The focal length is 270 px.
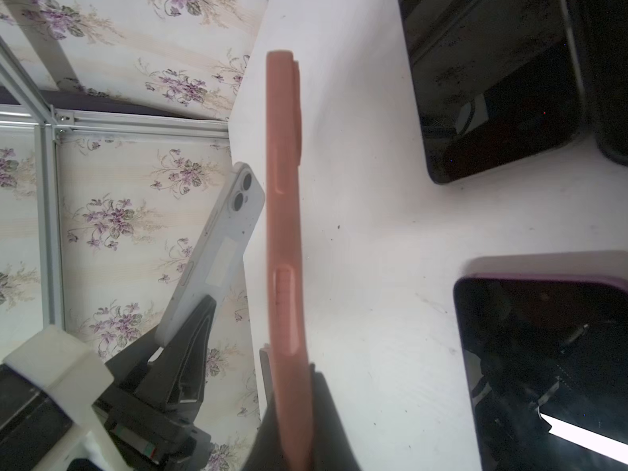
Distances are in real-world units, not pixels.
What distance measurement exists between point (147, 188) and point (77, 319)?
30.9 cm

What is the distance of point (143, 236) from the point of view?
2.043 feet

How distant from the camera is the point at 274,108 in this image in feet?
0.294

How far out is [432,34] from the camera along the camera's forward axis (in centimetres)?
15.6

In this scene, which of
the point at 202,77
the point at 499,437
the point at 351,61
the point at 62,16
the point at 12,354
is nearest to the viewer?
the point at 12,354

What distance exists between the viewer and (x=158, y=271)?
62.9 cm

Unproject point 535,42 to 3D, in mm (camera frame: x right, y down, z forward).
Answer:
(92, -76, 117)

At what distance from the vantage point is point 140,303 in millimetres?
605

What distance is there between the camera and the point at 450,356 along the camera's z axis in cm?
17.4

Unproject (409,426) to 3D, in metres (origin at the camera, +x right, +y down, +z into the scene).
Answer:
(0.072, 0.136, 0.210)

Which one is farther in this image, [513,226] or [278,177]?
[513,226]

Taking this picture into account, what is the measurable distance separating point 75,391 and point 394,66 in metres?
0.248

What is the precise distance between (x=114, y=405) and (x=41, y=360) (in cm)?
7.6

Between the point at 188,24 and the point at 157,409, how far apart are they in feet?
1.743

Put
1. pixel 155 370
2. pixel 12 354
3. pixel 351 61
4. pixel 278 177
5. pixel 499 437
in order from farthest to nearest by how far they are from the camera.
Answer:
pixel 351 61
pixel 155 370
pixel 499 437
pixel 12 354
pixel 278 177

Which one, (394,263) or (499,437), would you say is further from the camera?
(394,263)

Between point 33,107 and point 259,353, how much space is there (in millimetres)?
641

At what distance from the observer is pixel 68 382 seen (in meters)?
0.104

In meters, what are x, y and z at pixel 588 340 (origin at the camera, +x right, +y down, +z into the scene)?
(0.105, 0.038, 0.110)

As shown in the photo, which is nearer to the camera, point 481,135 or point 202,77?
point 481,135

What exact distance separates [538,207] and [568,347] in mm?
56

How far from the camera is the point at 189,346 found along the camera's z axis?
19.0cm

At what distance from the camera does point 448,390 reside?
0.177m
